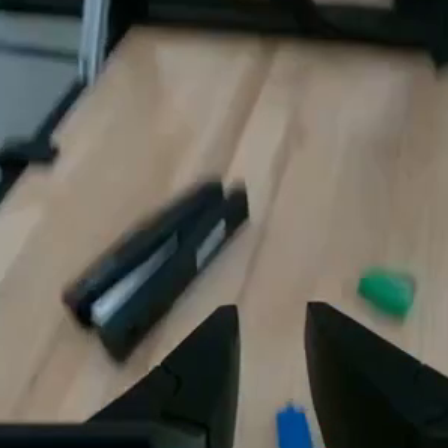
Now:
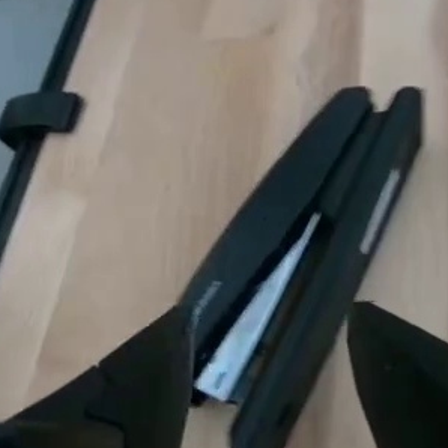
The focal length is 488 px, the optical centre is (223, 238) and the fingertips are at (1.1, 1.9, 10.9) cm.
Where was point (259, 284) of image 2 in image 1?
[135, 267]
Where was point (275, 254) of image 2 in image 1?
[147, 250]
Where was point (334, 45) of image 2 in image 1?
[224, 152]
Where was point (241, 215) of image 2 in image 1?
[134, 229]
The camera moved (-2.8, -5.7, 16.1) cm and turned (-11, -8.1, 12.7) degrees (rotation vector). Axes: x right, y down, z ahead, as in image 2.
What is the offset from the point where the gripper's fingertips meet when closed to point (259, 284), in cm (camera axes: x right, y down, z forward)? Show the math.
Match in image 1: (135, 267)
Lens distortion: small
With the camera's turn undone = (135, 267) rotated by (11, 8.1, -12.7) degrees = (202, 185)
Parallax in y = 185 − 284 = -99 px
Pixels from centre = 185 − 238 = -53 px
Depth = (focal length × move down − pixels from centre × move ahead) ÷ parallax = (488 × (-5.7) − (-53) × 16.1) ÷ (-99) = (-2781.6 − (-853.3)) ÷ (-99) = -1928.3 ÷ (-99) = 19.5 cm
Right of the camera = (x − centre x) × depth ÷ focal length = (259 − 223) × 19.5 ÷ 488 = 1.4 cm
Down from the camera = (y − centre y) × depth ÷ focal length = (284 − 238) × 19.5 ÷ 488 = 1.8 cm
Offset = (right, down, depth) − fingertips = (1.4, 1.8, 19.5) − (1.1, 1.9, 10.9) = (0.3, -0.1, 8.6) cm
Between the fingers? no
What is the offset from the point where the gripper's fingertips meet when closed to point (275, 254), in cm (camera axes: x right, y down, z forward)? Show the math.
Match in image 1: (147, 250)
Lens distortion: small
With the camera's turn undone = (147, 250) rotated by (11, 8.1, -12.7) degrees = (210, 165)
Parallax in y = 165 − 254 = -89 px
Pixels from centre = 165 − 238 = -73 px
Depth = (focal length × move down − pixels from centre × move ahead) ÷ parallax = (488 × (-5.7) − (-73) × 16.1) ÷ (-89) = (-2781.6 − (-1175.3)) ÷ (-89) = -1606.3 ÷ (-89) = 18.0 cm
Right of the camera = (x − centre x) × depth ÷ focal length = (275 − 223) × 18.0 ÷ 488 = 1.9 cm
Down from the camera = (y − centre y) × depth ÷ focal length = (254 − 238) × 18.0 ÷ 488 = 0.6 cm
Offset = (right, down, depth) − fingertips = (1.9, 0.6, 18.0) − (1.1, 1.9, 10.9) = (0.8, -1.3, 7.1) cm
Between the fingers? no
